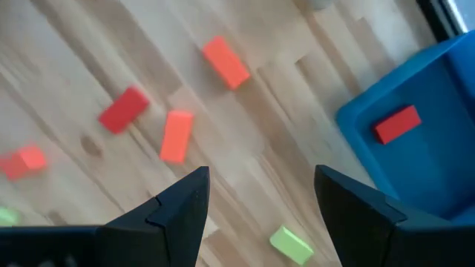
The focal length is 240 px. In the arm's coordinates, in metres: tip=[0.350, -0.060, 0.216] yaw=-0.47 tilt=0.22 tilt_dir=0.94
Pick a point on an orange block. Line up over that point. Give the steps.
Orange block: pixel (179, 125)
Going straight down, the gripper lands at: (244, 124)
Gap right in the image ≈ -0.082 m
Gap up in the image ≈ 0.002 m
Image right, in the arm's axes = (cos(yaw), sin(yaw)) = (cos(-0.47), sin(-0.47)) = (0.892, -0.453)
Image up, in the arm's axes = (-sin(yaw), cos(yaw)) = (0.453, 0.892)
Move = gap right × image right + gap up × image up = -0.082 × (0.892, -0.453) + 0.002 × (0.453, 0.892) = (-0.072, 0.039) m
New position = tip + move = (0.350, -0.060) + (-0.072, 0.039) = (0.278, -0.021) m
Length of the move = √((-0.072)² + 0.039²) = 0.082 m
Already lined up (within 0.02 m)? 0.082 ≥ 0.02, so no
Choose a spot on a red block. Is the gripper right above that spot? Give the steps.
Red block: pixel (403, 121)
Going straight down, the gripper lands at: (244, 124)
Gap right in the image ≈ 0.224 m
Gap up in the image ≈ 0.006 m
Image right, in the arm's axes = (cos(yaw), sin(yaw)) = (cos(-0.47), sin(-0.47)) = (0.892, -0.453)
Image up, in the arm's axes = (-sin(yaw), cos(yaw)) = (0.453, 0.892)
Move = gap right × image right + gap up × image up = 0.224 × (0.892, -0.453) + 0.006 × (0.453, 0.892) = (0.203, -0.096) m
New position = tip + move = (0.350, -0.060) + (0.203, -0.096) = (0.553, -0.156) m
Length of the move = √(0.203² + (-0.096)²) = 0.225 m
Lined up (within 0.02 m)? 0.225 ≥ 0.02, so no
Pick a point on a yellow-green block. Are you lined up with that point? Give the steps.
Yellow-green block: pixel (286, 242)
Going straight down, the gripper lands at: (244, 124)
Gap right in the image ≈ 0.065 m
Gap up in the image ≈ -0.181 m
Image right, in the arm's axes = (cos(yaw), sin(yaw)) = (cos(-0.47), sin(-0.47)) = (0.892, -0.453)
Image up, in the arm's axes = (-sin(yaw), cos(yaw)) = (0.453, 0.892)
Move = gap right × image right + gap up × image up = 0.065 × (0.892, -0.453) + (-0.181) × (0.453, 0.892) = (-0.024, -0.191) m
New position = tip + move = (0.350, -0.060) + (-0.024, -0.191) = (0.326, -0.251) m
Length of the move = √((-0.024)² + (-0.191)²) = 0.193 m
Lined up (within 0.02 m)? 0.193 ≥ 0.02, so no
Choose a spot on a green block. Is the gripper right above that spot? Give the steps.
Green block: pixel (9, 215)
Going straight down, the gripper lands at: (244, 124)
Gap right in the image ≈ -0.315 m
Gap up in the image ≈ -0.121 m
Image right, in the arm's axes = (cos(yaw), sin(yaw)) = (cos(-0.47), sin(-0.47)) = (0.892, -0.453)
Image up, in the arm's axes = (-sin(yaw), cos(yaw)) = (0.453, 0.892)
Move = gap right × image right + gap up × image up = -0.315 × (0.892, -0.453) + (-0.121) × (0.453, 0.892) = (-0.336, 0.035) m
New position = tip + move = (0.350, -0.060) + (-0.336, 0.035) = (0.014, -0.025) m
Length of the move = √((-0.336)² + 0.035²) = 0.338 m
Lined up (within 0.02 m)? 0.338 ≥ 0.02, so no
